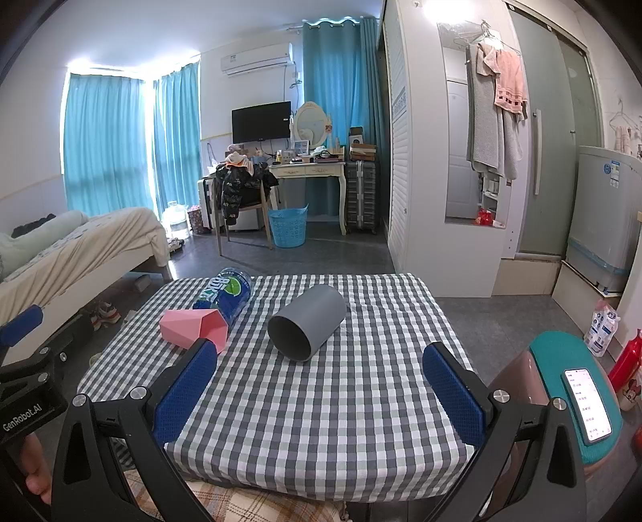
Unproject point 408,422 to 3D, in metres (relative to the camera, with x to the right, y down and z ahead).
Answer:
(0.092, 0.161, 0.214)

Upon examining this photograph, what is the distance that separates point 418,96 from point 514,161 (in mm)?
574

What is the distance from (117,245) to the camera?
1.125 metres

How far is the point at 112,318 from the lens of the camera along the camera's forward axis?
110.2 centimetres

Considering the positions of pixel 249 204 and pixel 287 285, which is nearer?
pixel 287 285

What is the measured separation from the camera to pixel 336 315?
33.4 cm

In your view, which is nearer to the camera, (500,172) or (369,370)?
(369,370)

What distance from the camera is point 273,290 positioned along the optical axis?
477mm

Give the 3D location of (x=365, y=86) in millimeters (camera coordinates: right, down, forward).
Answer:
(468, -1949, 2075)

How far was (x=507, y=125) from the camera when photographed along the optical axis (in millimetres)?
788

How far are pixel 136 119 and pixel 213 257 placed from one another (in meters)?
2.645

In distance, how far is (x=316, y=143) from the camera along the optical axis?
238.8 centimetres

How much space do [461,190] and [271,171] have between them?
1.744 meters

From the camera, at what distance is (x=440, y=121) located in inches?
36.14

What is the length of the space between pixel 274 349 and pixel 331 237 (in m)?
2.044

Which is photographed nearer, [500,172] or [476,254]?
[500,172]

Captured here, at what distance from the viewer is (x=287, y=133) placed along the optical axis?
2419 millimetres
